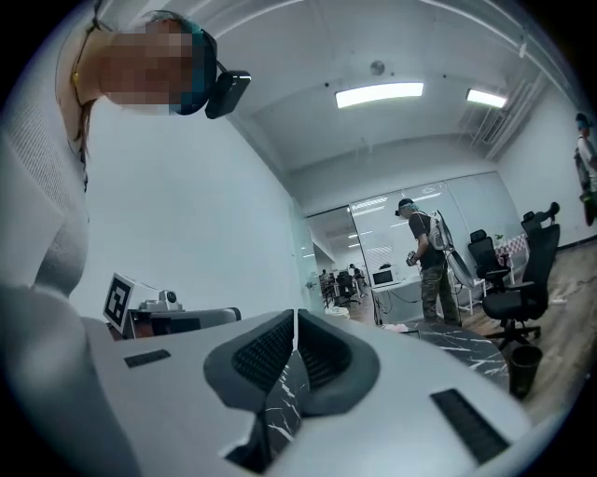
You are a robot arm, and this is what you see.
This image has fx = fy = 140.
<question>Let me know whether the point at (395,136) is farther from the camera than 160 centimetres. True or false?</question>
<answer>True</answer>
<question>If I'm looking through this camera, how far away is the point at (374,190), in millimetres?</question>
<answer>2424</answer>
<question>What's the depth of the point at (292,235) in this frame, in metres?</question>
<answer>1.957</answer>
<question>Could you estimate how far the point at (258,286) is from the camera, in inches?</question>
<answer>38.6</answer>
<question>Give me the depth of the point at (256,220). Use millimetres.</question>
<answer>1176</answer>
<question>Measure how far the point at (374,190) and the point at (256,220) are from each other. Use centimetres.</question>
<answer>235.2</answer>
